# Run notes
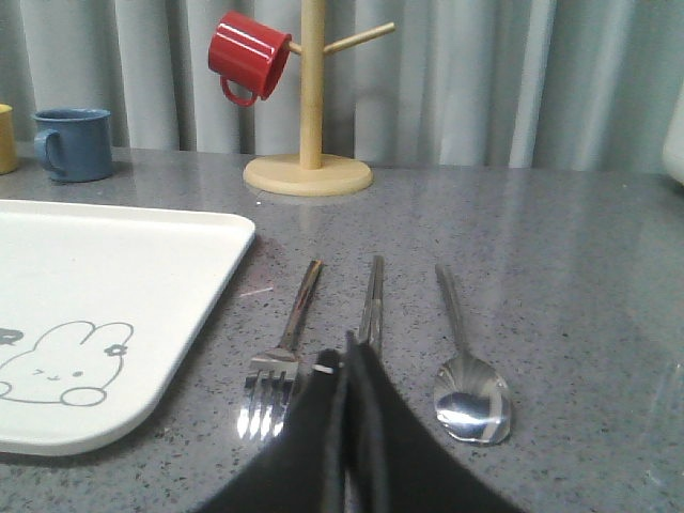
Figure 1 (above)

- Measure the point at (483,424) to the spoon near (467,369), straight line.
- 40 mm.
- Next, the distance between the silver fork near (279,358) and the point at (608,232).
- 356 mm.
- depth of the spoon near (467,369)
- 276 mm.
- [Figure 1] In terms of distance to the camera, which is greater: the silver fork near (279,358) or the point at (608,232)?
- The point at (608,232).
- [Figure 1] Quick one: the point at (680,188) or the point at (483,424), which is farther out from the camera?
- The point at (680,188).
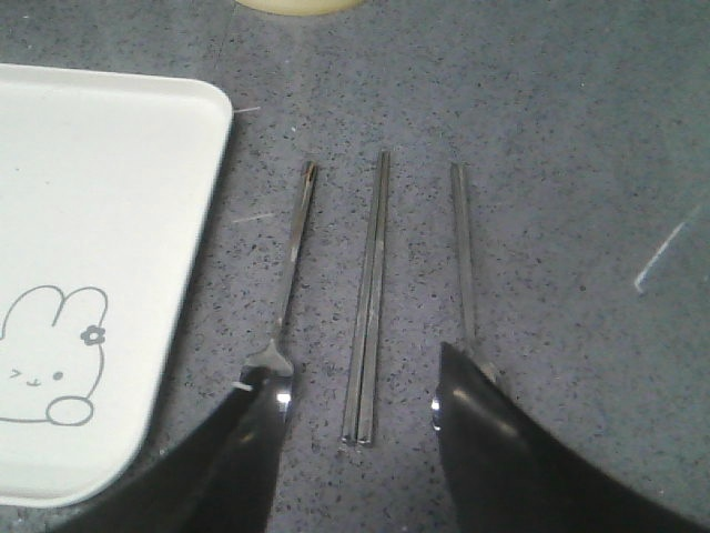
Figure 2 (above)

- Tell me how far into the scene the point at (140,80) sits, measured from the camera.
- 366 mm.
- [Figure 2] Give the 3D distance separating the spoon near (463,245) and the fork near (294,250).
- 96 mm.
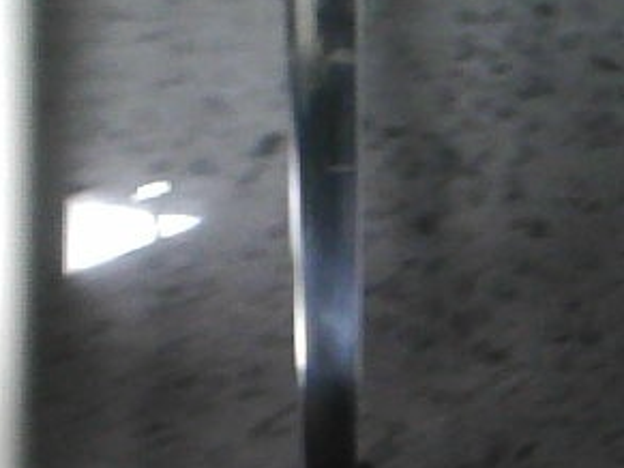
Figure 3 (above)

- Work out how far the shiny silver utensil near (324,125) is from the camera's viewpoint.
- 116 mm.
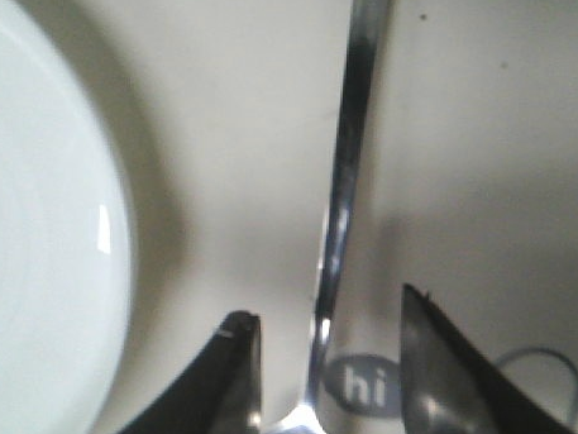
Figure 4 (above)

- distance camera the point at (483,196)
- 156 mm.
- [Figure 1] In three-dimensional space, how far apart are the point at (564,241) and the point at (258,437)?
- 337 mm.
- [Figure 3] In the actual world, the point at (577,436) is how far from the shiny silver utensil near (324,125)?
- 56 mm.
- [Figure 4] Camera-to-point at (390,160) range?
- 160 mm.
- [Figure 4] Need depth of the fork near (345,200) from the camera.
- 164 mm.
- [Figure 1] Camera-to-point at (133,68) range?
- 684 mm.
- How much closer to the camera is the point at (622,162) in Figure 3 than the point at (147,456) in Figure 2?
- 107 mm.
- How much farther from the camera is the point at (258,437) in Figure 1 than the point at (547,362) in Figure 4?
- 68 mm.
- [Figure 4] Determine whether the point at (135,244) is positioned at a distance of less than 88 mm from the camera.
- No.
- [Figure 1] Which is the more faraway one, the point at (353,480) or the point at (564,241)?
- The point at (564,241).
